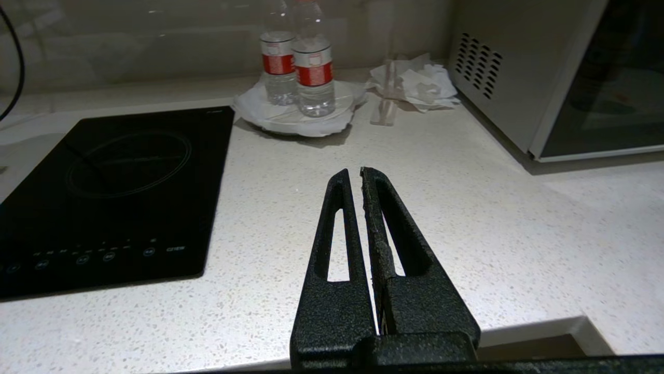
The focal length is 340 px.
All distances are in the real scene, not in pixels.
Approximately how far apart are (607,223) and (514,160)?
155 mm

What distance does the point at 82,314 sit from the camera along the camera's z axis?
348 mm

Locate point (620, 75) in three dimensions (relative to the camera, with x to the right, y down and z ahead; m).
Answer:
(0.370, -0.144, 0.424)

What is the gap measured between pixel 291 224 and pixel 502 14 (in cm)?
46.6

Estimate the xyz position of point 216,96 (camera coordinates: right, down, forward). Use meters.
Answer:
(-0.251, -0.197, 0.727)

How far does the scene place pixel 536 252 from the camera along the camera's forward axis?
39.6cm

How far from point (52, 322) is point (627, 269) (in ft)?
2.06

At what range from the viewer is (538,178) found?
503mm

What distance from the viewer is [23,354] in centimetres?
31.9

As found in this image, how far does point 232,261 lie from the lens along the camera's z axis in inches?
15.57

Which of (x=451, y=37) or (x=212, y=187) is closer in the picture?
(x=212, y=187)

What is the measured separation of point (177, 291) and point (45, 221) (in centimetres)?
24.2

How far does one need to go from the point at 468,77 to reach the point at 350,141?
0.894ft

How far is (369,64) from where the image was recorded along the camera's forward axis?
0.76 metres

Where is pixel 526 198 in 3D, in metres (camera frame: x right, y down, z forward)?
(0.275, 0.015, 0.471)

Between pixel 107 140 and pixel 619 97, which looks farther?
pixel 107 140

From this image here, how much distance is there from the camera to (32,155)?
0.58 m

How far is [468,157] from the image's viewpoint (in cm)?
54.8

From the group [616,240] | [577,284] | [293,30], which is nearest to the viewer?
[577,284]

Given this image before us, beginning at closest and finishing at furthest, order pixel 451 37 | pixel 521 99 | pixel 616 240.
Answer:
pixel 616 240, pixel 521 99, pixel 451 37

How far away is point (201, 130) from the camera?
2.049 ft

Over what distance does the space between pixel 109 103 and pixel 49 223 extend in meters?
0.36

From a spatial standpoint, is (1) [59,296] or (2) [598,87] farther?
(2) [598,87]
